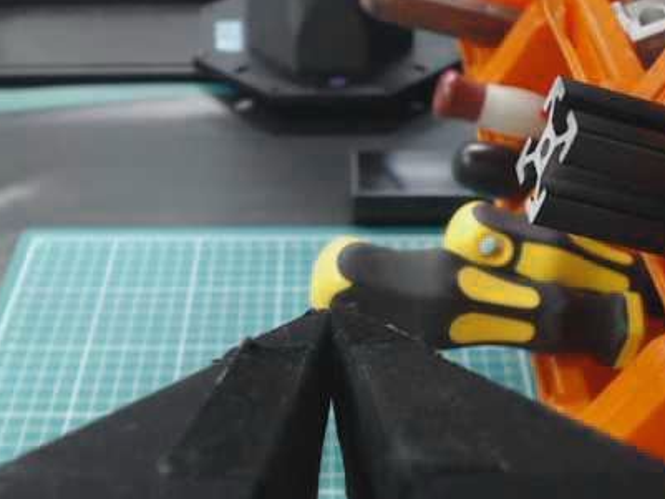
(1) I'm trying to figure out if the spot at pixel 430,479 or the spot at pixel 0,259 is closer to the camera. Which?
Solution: the spot at pixel 430,479
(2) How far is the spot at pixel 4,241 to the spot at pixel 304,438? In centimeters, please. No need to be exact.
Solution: 51 centimetres
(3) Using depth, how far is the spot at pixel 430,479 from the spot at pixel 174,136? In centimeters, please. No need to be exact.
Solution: 60 centimetres
